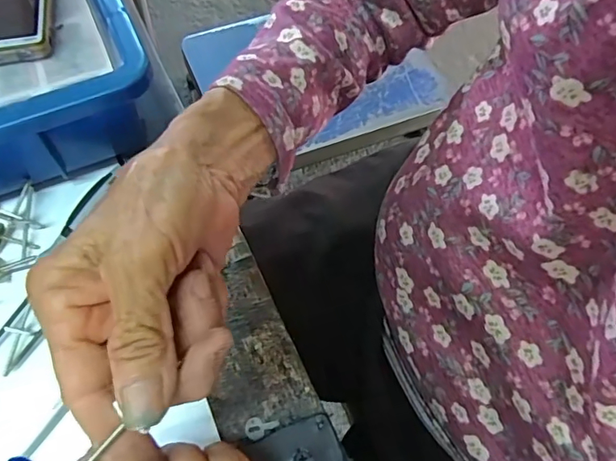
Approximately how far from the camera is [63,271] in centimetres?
16.5

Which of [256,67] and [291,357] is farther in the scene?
[291,357]

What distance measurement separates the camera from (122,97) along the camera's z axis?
0.25 m

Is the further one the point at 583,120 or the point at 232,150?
the point at 232,150

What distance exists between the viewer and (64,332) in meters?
0.16

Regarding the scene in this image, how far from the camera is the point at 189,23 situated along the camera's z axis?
4.424ft

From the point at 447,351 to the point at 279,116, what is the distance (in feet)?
0.50

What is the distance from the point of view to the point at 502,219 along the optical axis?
231 millimetres

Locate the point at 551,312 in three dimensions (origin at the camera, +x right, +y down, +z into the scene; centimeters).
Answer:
(10.9, 3.7, 23.8)

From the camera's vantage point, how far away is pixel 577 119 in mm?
188

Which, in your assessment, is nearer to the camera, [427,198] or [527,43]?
[527,43]

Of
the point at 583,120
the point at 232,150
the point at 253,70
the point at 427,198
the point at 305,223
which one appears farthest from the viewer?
the point at 305,223

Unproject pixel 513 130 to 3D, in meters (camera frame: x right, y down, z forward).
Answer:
(0.095, -0.047, 0.240)

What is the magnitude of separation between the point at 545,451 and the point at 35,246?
28.9 centimetres

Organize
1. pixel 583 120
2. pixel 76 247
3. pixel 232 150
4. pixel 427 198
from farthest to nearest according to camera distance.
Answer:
pixel 427 198 > pixel 232 150 > pixel 583 120 > pixel 76 247

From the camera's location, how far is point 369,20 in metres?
0.29

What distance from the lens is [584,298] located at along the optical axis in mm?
222

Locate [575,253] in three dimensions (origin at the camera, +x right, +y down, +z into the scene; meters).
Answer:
(0.110, 0.009, 0.219)

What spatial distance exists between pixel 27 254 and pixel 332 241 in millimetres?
202

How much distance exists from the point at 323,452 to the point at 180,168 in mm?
151

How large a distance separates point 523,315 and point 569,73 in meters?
0.11

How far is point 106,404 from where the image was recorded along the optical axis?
16.8cm

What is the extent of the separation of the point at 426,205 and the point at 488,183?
3.5 centimetres
